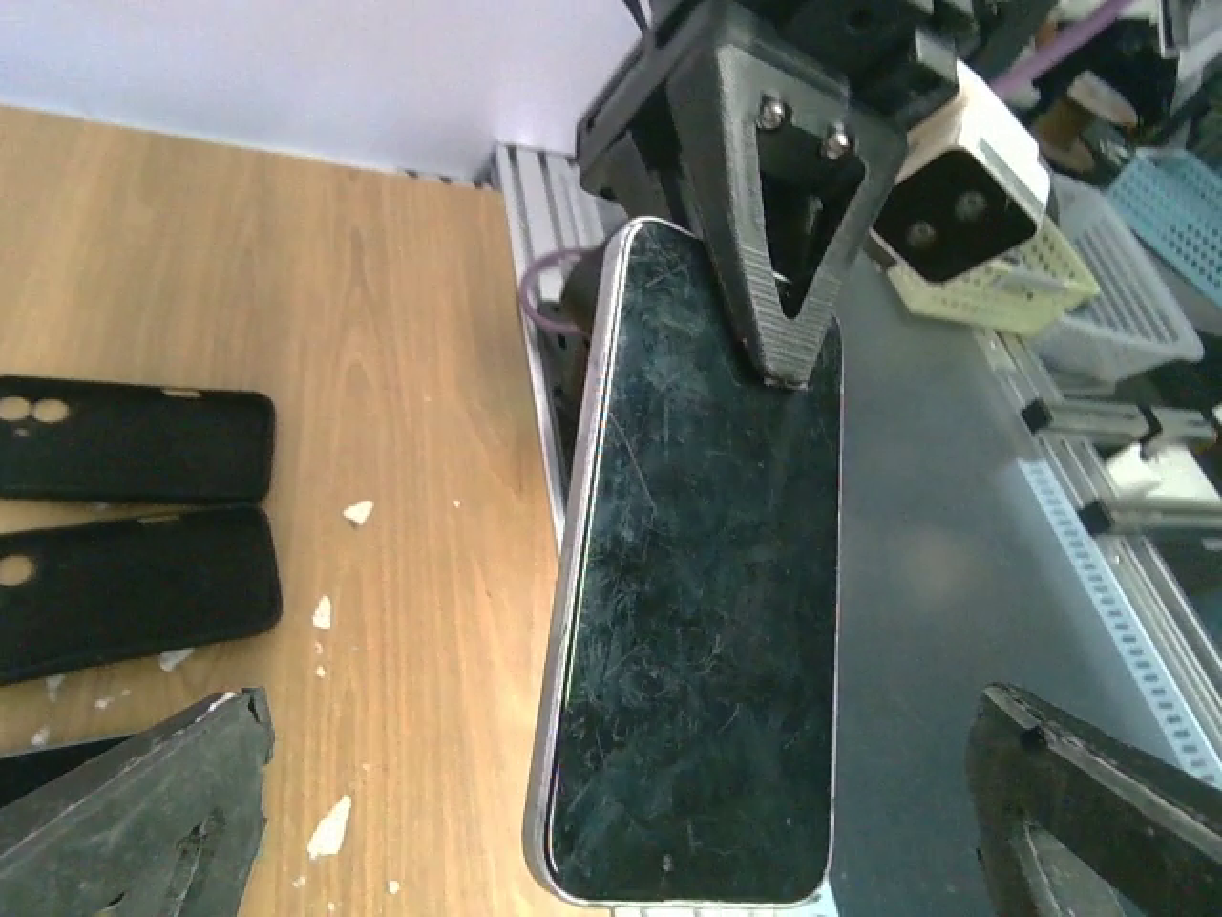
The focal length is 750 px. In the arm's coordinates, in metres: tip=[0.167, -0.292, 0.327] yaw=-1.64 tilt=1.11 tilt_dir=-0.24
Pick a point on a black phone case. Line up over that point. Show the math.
Black phone case: at (134, 444)
Where the gripper would land: (528, 813)
Error right in the image ≈ -0.181 m
Error up in the image ≈ 0.232 m
Image right, in the arm's axes = (cos(yaw), sin(yaw)) = (cos(-1.64), sin(-1.64)) = (-0.069, -0.998)
Image up, in the arm's axes = (-sin(yaw), cos(yaw)) = (0.998, -0.069)
Move = error right × image right + error up × image up = -0.181 × (-0.069, -0.998) + 0.232 × (0.998, -0.069) = (0.244, 0.165) m
Goal = tip + move = (0.167, -0.292) + (0.244, 0.165) = (0.411, -0.127) m
Distance to move = √(0.244² + 0.165²) = 0.295 m
Already lined up (within 0.02 m)? 0.295 ≥ 0.02, so no
